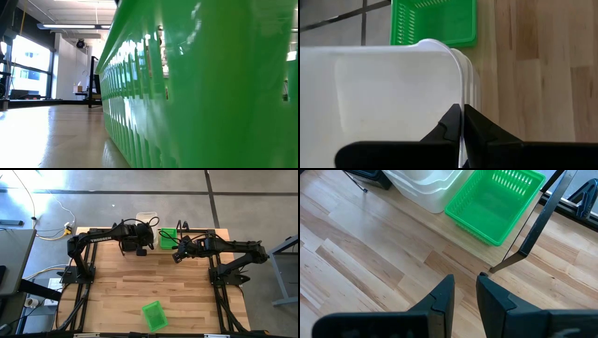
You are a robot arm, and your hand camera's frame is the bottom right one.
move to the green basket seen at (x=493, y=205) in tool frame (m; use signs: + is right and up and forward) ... 0.078, 0.041, 0.242
